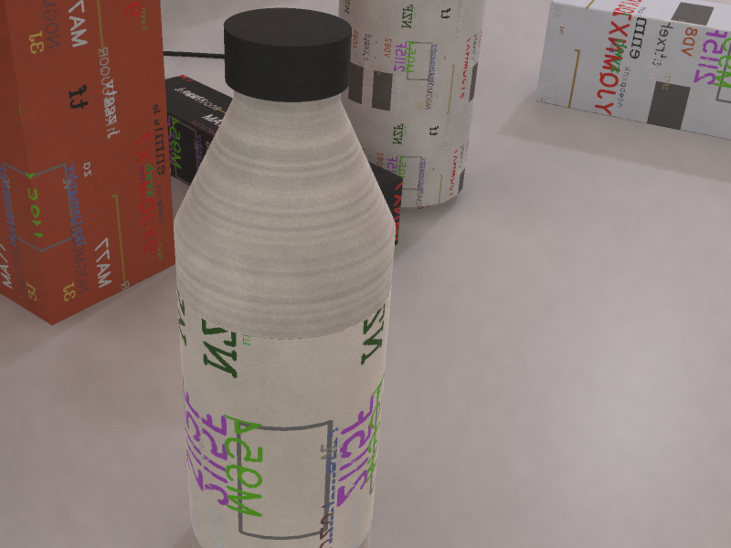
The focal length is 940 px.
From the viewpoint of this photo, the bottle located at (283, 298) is 0.22 meters away.
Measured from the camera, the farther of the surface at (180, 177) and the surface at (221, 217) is the surface at (180, 177).
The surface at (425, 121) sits 0.48 meters from the camera.
